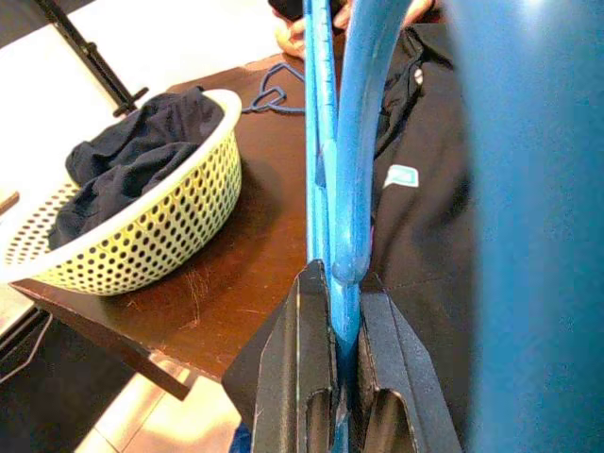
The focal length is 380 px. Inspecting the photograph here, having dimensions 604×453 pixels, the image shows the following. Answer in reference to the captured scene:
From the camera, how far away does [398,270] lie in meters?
0.223

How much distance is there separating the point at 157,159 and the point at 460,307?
30.8 cm

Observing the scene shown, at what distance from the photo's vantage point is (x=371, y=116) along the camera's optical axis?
0.060 metres

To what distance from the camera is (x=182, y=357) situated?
0.292 metres

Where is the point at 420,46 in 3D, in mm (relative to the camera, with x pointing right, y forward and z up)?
(142, 461, 211)

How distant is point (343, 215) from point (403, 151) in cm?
25.9

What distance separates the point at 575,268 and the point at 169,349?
30.8 centimetres

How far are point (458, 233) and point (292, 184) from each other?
20.5cm

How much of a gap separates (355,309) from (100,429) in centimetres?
143.0

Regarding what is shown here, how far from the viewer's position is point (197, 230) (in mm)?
357

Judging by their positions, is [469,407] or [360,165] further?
[469,407]

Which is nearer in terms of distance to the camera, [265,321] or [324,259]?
[324,259]

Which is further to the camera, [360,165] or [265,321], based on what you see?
[265,321]

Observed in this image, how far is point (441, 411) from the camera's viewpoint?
0.063 meters

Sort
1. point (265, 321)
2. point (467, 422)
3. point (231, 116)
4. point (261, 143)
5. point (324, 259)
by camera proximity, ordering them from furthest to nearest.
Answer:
point (261, 143) > point (231, 116) > point (265, 321) > point (467, 422) > point (324, 259)

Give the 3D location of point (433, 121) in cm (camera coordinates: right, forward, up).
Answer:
(11.2, 32.6, 8.5)

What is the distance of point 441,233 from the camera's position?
0.233 meters

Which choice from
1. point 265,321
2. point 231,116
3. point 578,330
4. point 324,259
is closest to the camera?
point 578,330

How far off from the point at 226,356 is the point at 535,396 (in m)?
0.240

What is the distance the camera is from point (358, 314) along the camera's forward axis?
76mm

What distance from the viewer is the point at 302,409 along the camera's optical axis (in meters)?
0.061

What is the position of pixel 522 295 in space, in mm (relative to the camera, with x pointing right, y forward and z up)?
(36, 62, -12)

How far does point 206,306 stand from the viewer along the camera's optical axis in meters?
0.322
